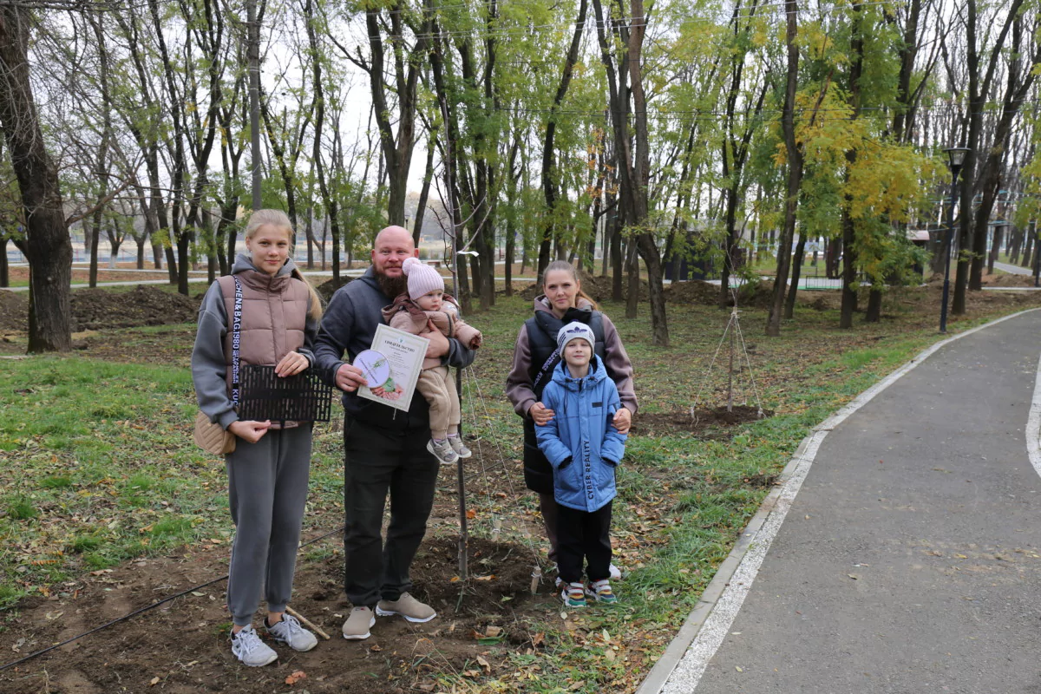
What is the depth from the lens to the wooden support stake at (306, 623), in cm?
384.4
